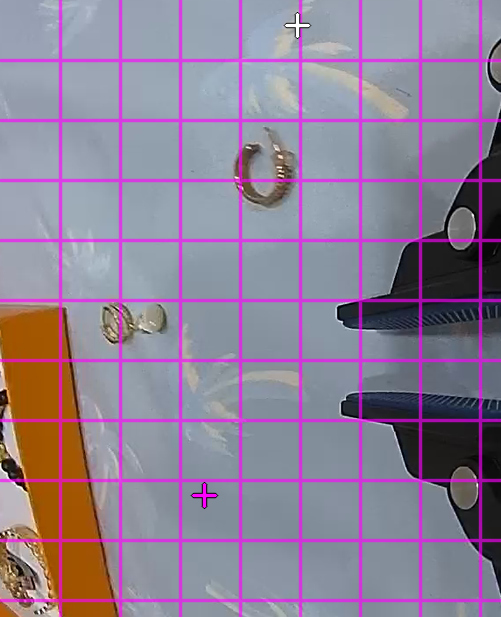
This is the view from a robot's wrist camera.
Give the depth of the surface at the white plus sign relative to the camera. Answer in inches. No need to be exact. About 5 inches.
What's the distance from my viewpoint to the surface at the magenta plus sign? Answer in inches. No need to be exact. About 7 inches.
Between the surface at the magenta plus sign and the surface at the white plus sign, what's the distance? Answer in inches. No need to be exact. About 6 inches.
